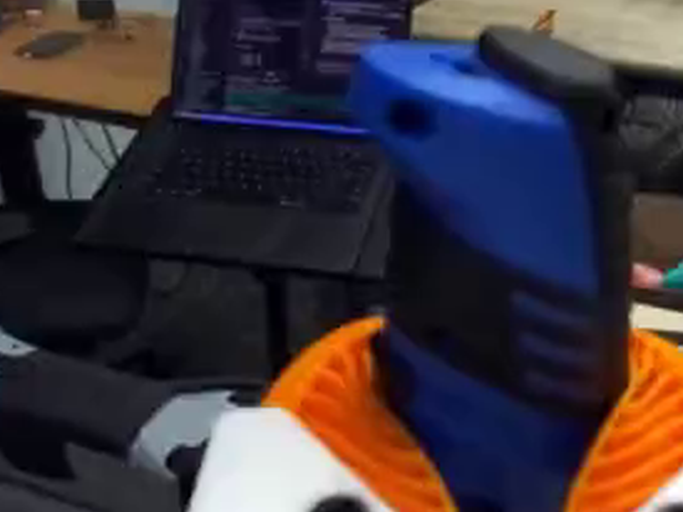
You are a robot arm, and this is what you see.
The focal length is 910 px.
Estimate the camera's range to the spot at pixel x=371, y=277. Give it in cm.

About 99.4 cm from the camera.

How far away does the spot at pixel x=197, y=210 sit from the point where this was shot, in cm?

The spot at pixel x=197, y=210 sits about 109.9 cm away.

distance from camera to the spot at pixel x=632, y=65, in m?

The spot at pixel x=632, y=65 sits about 1.999 m away.

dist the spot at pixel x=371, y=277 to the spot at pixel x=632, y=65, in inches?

Straight line: 49.9 in.

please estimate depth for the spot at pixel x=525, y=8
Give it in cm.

Around 241.7 cm.

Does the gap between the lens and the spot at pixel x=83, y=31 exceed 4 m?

no

